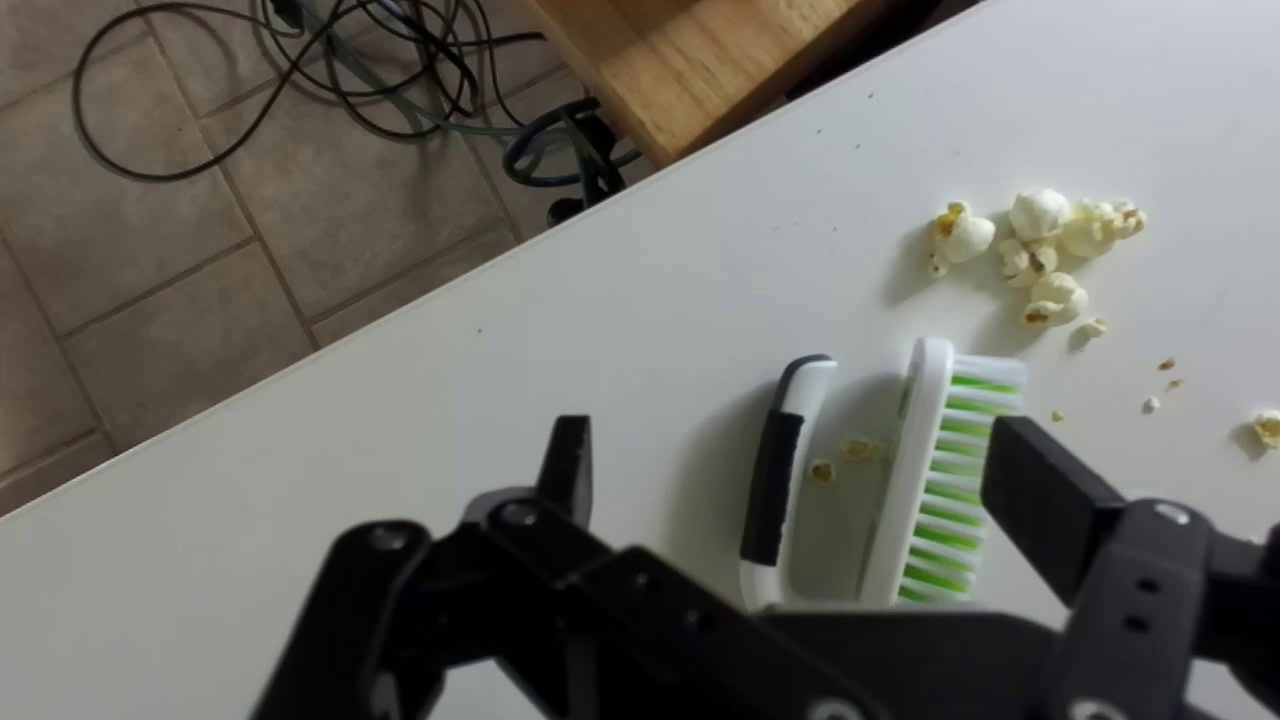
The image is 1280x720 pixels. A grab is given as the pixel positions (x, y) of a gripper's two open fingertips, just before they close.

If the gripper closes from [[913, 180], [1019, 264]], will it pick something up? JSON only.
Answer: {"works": false, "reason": "blocked"}

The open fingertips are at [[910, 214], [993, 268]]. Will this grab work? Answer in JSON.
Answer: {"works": true}

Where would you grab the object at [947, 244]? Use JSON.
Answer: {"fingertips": [[901, 209], [997, 278]]}

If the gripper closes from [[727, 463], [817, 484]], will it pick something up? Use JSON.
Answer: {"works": true}

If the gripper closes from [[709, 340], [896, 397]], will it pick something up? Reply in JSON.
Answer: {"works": false, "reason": "blocked"}

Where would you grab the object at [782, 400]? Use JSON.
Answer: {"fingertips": [[750, 604], [806, 334]]}

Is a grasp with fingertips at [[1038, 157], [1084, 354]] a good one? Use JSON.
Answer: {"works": true}

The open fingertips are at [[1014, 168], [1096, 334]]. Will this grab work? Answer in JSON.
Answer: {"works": true}

